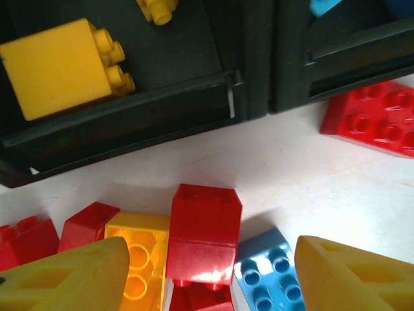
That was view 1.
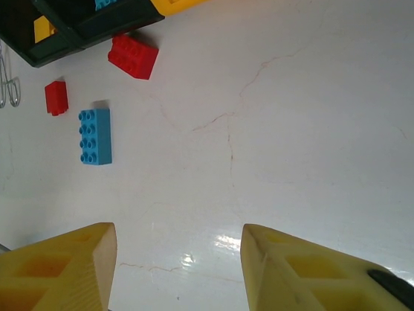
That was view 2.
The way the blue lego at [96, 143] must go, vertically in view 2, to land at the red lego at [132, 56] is up.
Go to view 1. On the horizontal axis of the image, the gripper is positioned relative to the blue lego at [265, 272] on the left.
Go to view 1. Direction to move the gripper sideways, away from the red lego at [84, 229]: right.
